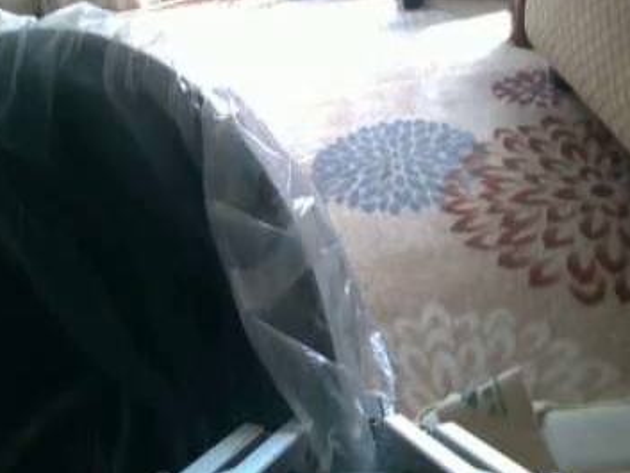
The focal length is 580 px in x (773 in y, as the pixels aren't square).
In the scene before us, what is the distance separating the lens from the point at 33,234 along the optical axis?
0.209 meters

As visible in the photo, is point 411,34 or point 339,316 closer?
point 339,316

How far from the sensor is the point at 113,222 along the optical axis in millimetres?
210

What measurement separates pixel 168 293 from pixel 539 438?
520 mm

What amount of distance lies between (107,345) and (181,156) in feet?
0.219

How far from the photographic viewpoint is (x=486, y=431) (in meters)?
0.629

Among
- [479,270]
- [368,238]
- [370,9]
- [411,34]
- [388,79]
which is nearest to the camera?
[479,270]

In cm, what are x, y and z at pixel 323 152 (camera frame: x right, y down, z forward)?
(2.1, -14.3, 132.5)

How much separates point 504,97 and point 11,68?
136.2 cm

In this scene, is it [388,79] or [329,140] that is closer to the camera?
[329,140]

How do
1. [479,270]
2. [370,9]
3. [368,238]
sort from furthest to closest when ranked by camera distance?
[370,9] > [368,238] > [479,270]

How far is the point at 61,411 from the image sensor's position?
22.5cm

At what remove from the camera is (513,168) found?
114.4cm

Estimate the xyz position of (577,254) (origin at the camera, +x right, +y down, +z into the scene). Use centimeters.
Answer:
(40.9, 2.1, 91.1)

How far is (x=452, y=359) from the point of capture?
0.781m

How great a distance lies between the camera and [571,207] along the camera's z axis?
3.320 feet

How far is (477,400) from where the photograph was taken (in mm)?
643

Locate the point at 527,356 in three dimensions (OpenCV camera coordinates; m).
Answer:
(0.277, 0.117, 0.764)

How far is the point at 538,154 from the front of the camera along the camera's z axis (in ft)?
3.844

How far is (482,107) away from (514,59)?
28.7 cm

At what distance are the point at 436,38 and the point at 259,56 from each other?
599mm

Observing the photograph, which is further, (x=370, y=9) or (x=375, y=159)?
(x=370, y=9)

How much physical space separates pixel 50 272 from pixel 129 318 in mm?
31
